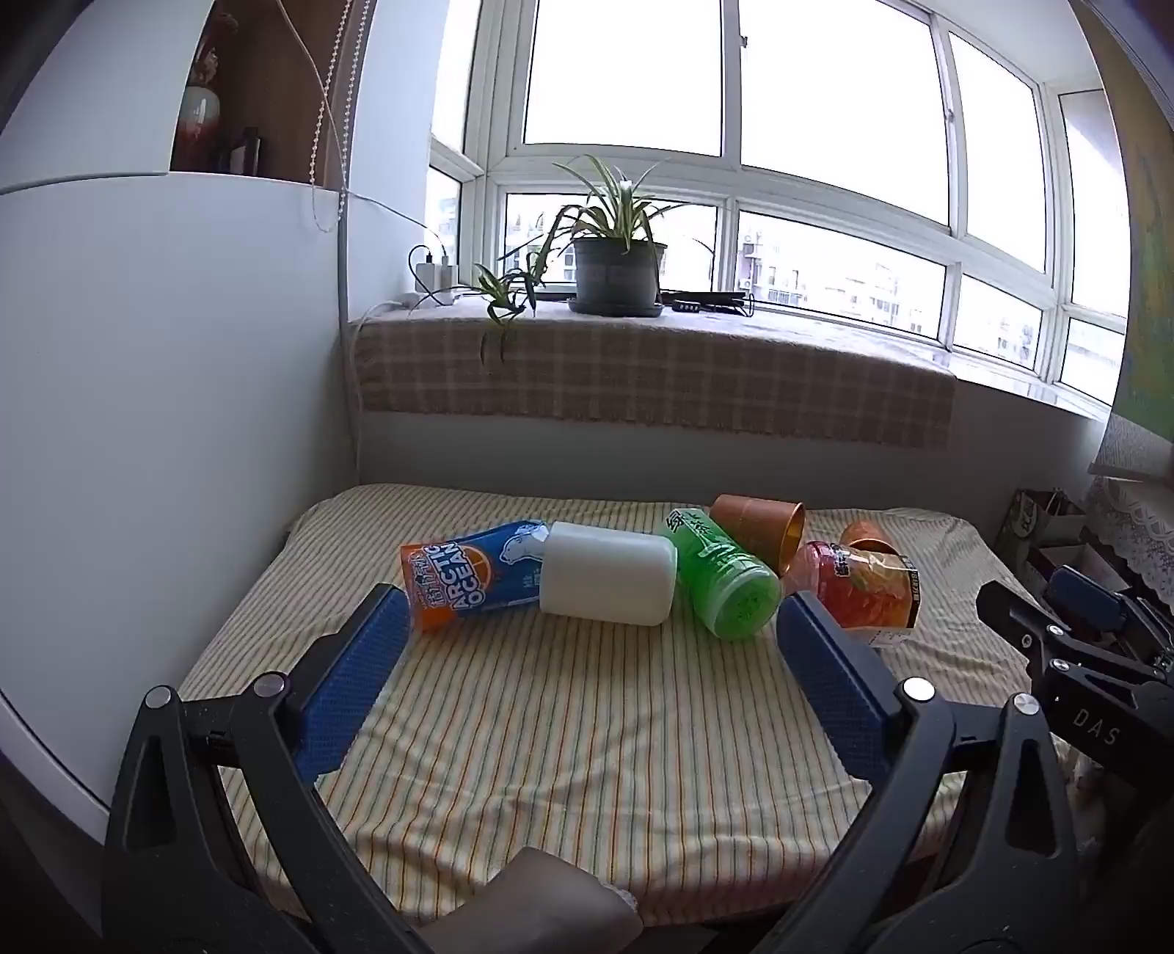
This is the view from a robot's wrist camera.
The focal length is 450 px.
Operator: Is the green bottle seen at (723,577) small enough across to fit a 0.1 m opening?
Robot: Yes.
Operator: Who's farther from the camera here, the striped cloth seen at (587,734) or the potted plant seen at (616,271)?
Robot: potted plant
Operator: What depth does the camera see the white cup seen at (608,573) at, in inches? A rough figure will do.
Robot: 12
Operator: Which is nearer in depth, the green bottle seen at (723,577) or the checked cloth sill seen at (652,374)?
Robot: green bottle
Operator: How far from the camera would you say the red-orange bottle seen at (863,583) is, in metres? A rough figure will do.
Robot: 0.27
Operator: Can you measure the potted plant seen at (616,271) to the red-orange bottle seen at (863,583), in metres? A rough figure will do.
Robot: 0.51
